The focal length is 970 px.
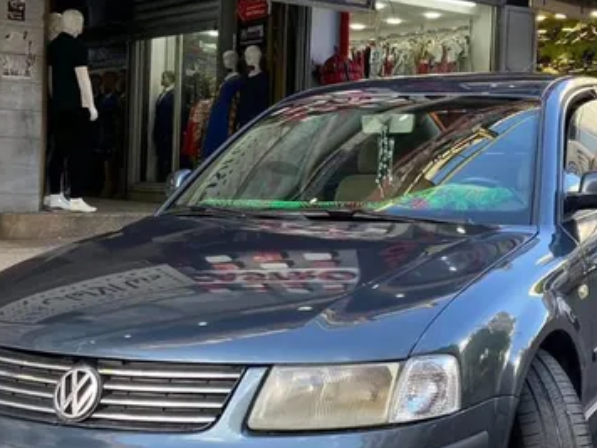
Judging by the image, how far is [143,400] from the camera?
2290 millimetres

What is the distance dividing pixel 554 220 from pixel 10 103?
23.5ft

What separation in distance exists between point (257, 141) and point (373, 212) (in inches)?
36.1

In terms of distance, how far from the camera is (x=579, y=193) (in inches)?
124

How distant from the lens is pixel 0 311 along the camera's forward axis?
266 centimetres

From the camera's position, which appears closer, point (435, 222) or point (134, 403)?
point (134, 403)

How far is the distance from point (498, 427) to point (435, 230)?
33.1 inches

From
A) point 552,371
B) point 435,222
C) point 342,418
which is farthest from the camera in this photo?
point 435,222

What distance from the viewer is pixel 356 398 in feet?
7.33

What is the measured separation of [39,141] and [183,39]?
378 centimetres

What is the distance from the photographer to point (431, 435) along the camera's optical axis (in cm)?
223

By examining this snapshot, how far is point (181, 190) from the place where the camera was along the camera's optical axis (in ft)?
12.8

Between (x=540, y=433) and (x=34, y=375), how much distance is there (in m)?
1.30

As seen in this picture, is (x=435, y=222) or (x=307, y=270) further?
(x=435, y=222)

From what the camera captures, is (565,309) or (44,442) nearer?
(44,442)

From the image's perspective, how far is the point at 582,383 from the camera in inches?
116

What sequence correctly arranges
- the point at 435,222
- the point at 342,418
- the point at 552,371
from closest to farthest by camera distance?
the point at 342,418 → the point at 552,371 → the point at 435,222

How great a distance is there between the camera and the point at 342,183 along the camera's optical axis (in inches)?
139

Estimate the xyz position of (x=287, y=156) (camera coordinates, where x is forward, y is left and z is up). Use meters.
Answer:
(3.80, 0.04, 0.26)

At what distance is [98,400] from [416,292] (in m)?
0.82

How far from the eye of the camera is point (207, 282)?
262 centimetres

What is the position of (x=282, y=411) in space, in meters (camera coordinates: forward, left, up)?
(2.21, 0.03, -0.43)

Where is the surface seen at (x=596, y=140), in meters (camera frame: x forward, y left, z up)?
(3.86, -1.21, 0.34)
